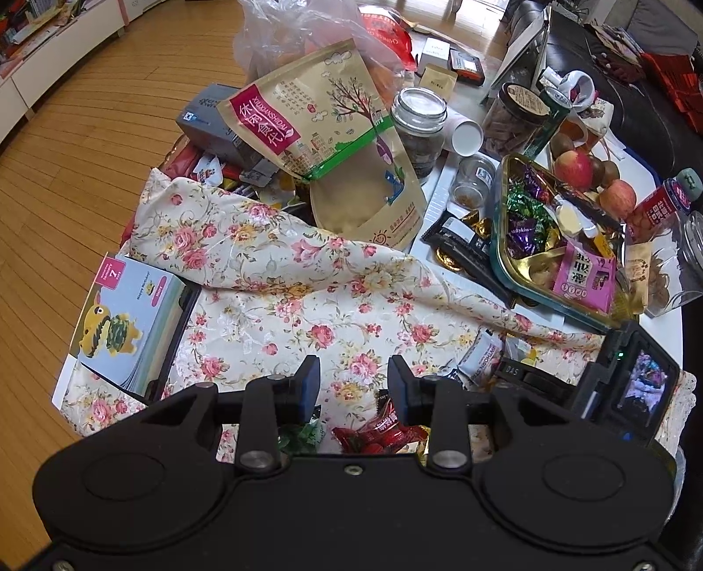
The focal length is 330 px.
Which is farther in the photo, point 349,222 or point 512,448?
point 349,222

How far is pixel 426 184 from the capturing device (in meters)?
0.440

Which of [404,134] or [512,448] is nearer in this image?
[512,448]

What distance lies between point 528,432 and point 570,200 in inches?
17.17

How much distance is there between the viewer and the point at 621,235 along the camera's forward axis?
38.4 cm

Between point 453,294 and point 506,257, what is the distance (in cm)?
7.9

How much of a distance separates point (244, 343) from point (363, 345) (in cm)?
13.1

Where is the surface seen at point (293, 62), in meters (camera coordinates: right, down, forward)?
(-0.064, -0.231, 0.276)

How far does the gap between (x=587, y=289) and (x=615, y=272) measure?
7.4 centimetres

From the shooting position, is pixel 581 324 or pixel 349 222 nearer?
pixel 349 222

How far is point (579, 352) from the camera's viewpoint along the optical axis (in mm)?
376

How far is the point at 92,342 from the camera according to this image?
273 mm

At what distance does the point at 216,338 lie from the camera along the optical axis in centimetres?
33.6

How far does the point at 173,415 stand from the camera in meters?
0.078

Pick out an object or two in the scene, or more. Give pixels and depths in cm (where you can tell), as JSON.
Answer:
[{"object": "kraft paper pouch", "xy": [317, 109], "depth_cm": 28.8}, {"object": "desk calendar", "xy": [128, 320], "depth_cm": 28.8}, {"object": "red wrapped sweet", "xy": [378, 432], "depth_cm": 29.0}, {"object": "clear glass jar", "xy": [418, 122]}]

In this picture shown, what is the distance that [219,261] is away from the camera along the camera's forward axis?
311 mm

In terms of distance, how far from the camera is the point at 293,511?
46 mm

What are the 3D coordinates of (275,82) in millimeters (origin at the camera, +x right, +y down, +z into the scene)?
(-79, -202, 273)
